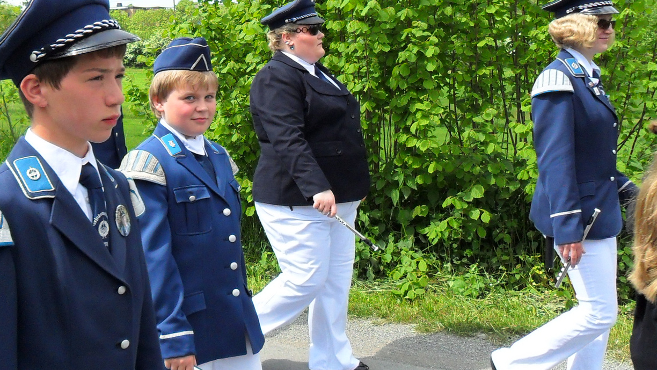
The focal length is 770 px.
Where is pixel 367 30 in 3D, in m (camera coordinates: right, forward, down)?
(0.29, 5.76, -1.16)

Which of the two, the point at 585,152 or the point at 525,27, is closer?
the point at 585,152

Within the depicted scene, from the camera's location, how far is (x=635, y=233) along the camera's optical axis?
187cm

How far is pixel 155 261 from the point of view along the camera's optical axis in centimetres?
292

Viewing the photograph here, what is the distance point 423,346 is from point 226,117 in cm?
248

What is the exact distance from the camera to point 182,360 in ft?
9.32

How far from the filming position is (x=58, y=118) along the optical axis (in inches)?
72.4

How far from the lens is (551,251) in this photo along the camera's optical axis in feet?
14.3

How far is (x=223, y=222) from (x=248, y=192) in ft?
11.2

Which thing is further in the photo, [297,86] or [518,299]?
[518,299]

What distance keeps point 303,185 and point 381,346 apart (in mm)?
1408

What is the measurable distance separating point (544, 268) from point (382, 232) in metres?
1.27

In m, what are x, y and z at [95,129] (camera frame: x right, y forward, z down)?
(-0.58, 1.87, -0.14)

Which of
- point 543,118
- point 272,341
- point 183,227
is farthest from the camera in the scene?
point 272,341

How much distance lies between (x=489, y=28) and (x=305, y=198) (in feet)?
7.17

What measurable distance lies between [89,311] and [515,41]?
187 inches

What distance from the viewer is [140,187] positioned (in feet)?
9.86

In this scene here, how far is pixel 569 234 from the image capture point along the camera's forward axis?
3966 mm

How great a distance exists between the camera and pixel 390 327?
5.54 metres

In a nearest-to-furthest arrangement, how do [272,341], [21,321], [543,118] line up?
[21,321] < [543,118] < [272,341]

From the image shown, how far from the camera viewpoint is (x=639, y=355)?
6.89 feet

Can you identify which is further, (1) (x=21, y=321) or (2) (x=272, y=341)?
(2) (x=272, y=341)

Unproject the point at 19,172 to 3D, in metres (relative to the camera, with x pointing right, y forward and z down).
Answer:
(-0.73, 1.76, -0.03)
